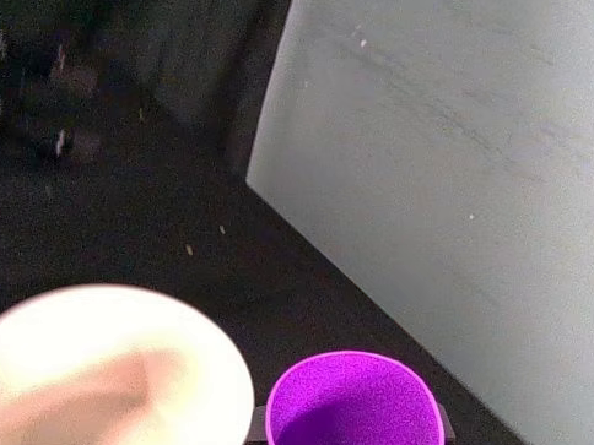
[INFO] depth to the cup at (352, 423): 16.1 cm.
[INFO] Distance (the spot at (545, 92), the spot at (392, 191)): 27.7 cm.
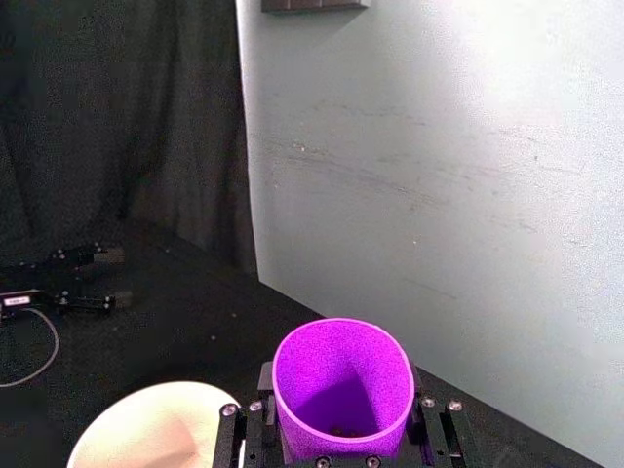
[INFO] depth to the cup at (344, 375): 16.7 cm.
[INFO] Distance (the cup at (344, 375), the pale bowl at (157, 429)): 26.8 cm.
